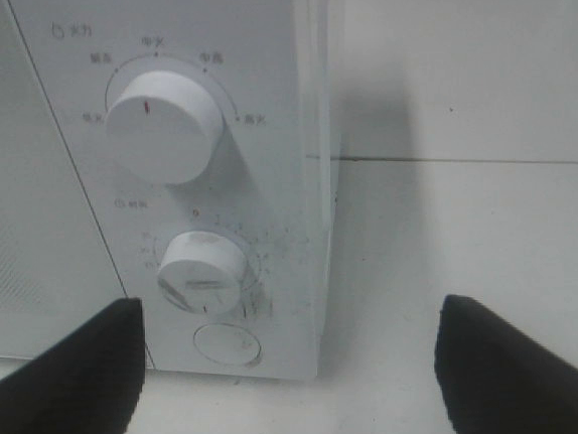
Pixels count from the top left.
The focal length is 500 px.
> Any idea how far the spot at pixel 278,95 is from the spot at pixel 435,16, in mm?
718mm
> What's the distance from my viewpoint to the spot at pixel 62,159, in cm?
20.4cm
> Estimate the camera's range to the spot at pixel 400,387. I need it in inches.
11.8in
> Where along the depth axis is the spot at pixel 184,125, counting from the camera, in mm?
166mm
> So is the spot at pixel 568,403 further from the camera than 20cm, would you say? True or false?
false
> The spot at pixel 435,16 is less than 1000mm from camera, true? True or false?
true
